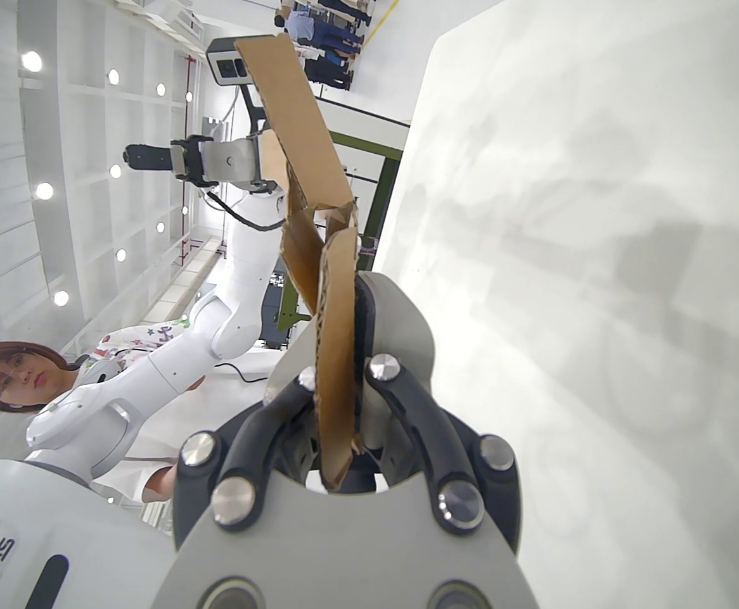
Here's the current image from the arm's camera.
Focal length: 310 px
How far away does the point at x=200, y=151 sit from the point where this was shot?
That's 27.6 cm.
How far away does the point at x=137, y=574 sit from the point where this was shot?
That's 30.9 cm.
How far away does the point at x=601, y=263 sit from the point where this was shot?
That's 19.6 cm.
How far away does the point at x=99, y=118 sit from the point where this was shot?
That's 408.2 cm.
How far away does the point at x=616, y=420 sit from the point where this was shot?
That's 17.8 cm.
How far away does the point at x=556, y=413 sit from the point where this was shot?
That's 21.9 cm.
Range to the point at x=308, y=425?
I'd estimate 8.3 cm.
